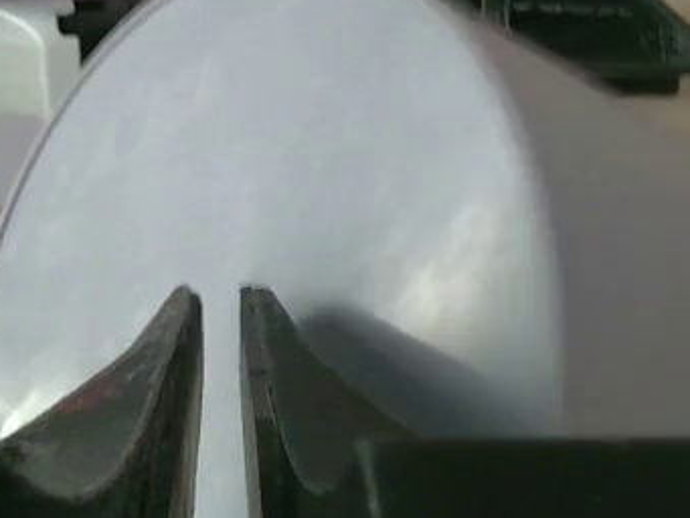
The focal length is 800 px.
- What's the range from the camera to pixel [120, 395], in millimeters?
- 91 mm
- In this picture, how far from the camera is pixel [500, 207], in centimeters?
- 12.4 cm
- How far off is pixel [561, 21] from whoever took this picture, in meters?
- 0.312 m
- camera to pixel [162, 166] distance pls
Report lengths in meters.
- 0.186 m
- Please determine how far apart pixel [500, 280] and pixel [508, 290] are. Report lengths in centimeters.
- 0.2 cm
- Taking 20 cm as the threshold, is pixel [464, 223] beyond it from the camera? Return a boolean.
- False
